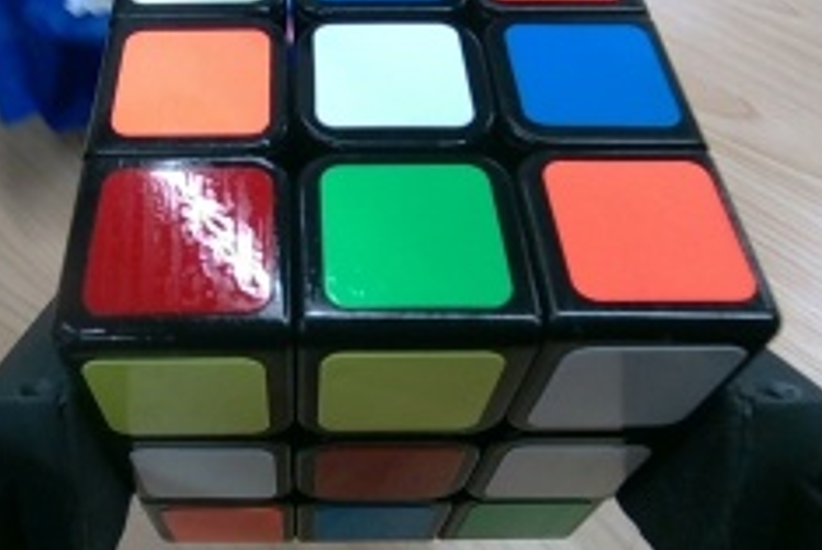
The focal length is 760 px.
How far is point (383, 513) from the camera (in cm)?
11.2
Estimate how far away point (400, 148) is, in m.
0.073
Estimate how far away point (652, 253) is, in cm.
6.7
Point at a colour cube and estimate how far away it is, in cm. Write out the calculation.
Pixel: (414, 296)
Edges: (75, 231), (739, 231)
Span in the image = 739 − 75 = 664 px
Actual span ≈ 6.0 cm
Depth = focal length × actual span / span in the image = 760 × 6.0 / 664 = 6.9 cm
